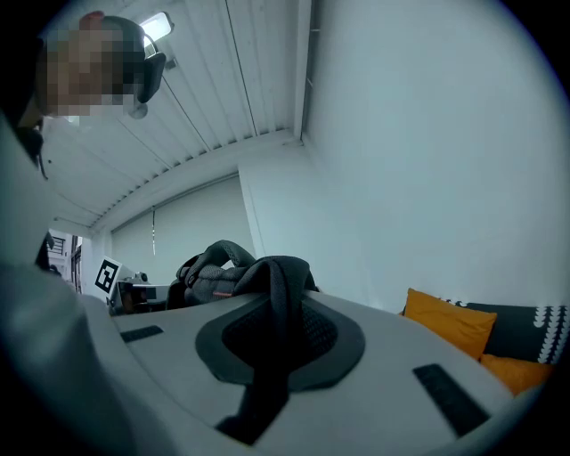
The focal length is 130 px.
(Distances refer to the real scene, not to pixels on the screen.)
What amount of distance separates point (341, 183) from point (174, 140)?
200.6 centimetres

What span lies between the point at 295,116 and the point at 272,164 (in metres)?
0.63

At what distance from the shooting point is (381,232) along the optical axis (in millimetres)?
898

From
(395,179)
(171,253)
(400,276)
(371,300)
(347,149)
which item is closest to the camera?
(395,179)

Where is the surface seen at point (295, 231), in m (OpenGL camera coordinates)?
(0.089, -0.059, -1.403)

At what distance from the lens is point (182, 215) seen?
161.0cm

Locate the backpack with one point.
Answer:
(280,303)

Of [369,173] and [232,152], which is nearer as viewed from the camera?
[369,173]

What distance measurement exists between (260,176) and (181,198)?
49.18 inches

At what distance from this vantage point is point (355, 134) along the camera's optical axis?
81.9 centimetres

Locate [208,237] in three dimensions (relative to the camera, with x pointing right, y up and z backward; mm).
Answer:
(-973, -148, -1547)

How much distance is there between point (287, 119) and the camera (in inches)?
58.52

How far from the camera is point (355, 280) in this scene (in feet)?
4.18

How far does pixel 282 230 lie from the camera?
55.32 inches

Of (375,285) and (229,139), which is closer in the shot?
(375,285)

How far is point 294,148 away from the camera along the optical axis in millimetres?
1651

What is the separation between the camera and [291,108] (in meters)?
1.29

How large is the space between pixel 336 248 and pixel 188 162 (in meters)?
2.20
